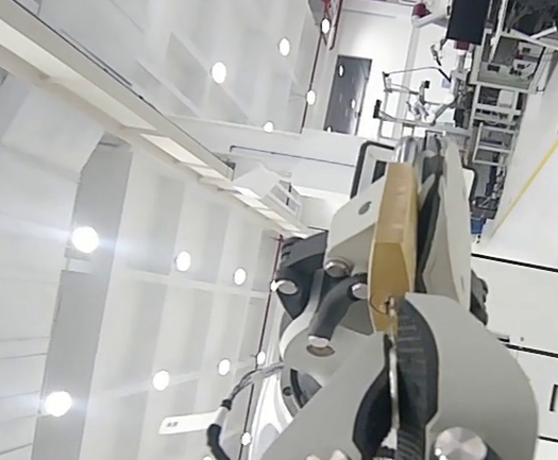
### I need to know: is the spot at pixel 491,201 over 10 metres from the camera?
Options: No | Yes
No

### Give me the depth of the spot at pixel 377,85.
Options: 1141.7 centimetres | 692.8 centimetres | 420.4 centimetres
692.8 centimetres

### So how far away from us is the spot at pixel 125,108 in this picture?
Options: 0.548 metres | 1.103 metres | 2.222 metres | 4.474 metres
4.474 metres

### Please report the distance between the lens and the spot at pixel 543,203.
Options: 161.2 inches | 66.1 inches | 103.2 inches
161.2 inches

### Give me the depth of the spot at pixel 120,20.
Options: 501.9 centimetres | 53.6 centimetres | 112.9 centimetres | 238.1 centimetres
501.9 centimetres

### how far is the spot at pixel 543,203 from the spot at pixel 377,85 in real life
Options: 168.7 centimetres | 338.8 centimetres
338.8 centimetres

